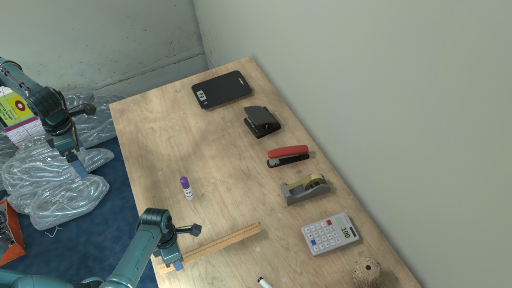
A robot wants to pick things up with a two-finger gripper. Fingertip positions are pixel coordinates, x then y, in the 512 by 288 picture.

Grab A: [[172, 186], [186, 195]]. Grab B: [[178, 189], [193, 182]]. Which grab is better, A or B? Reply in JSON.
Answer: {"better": "B", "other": "slips"}

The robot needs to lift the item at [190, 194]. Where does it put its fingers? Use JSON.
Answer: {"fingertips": [[179, 192], [192, 179]]}

